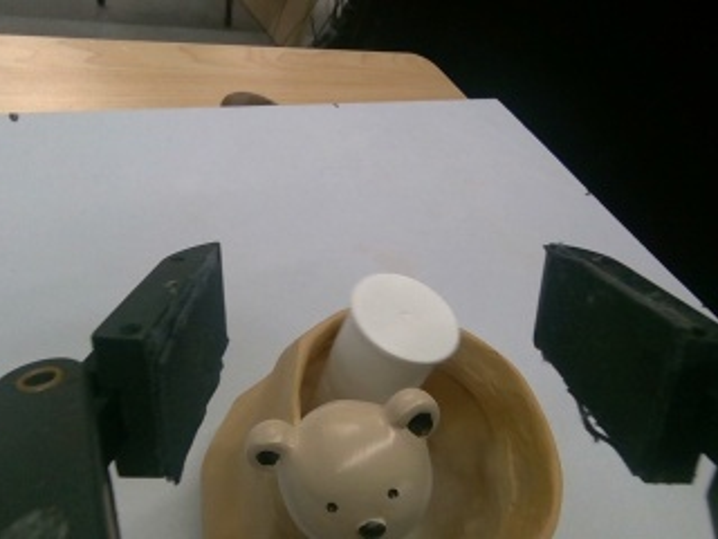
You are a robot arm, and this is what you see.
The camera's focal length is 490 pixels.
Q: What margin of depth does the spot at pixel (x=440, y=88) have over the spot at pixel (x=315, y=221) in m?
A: 0.216 metres
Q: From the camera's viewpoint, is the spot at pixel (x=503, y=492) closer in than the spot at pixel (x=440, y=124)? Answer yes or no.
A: yes
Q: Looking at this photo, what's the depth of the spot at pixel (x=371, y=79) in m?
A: 0.438 metres
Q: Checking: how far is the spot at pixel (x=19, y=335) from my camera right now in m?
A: 0.167 metres
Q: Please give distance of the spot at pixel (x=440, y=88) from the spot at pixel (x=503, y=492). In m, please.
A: 0.422 metres
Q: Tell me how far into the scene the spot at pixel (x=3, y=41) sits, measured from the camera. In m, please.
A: 0.282 metres
